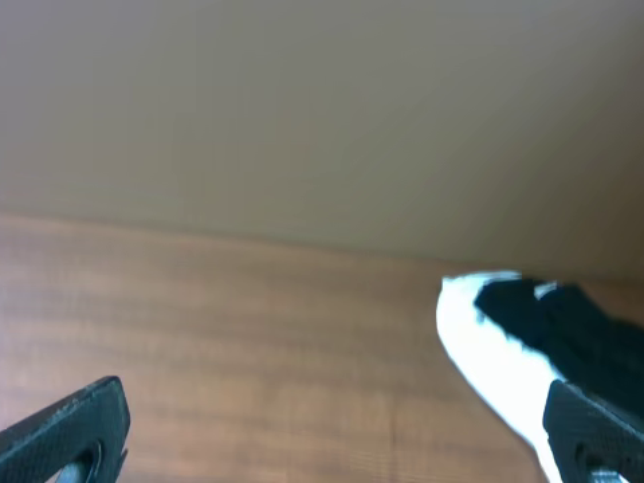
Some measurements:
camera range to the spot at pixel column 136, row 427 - 13 inches
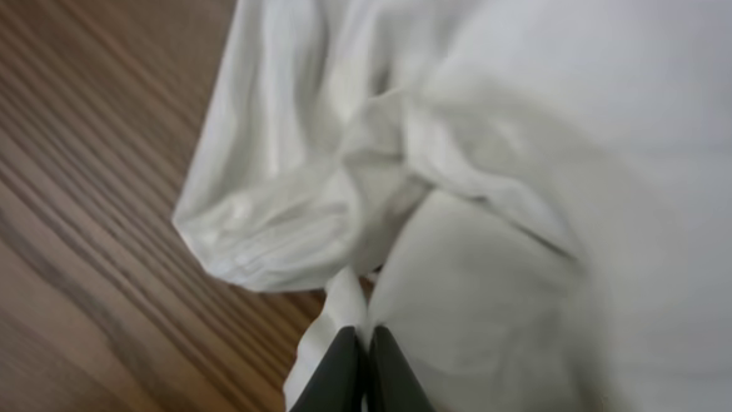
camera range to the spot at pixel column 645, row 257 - 7 inches
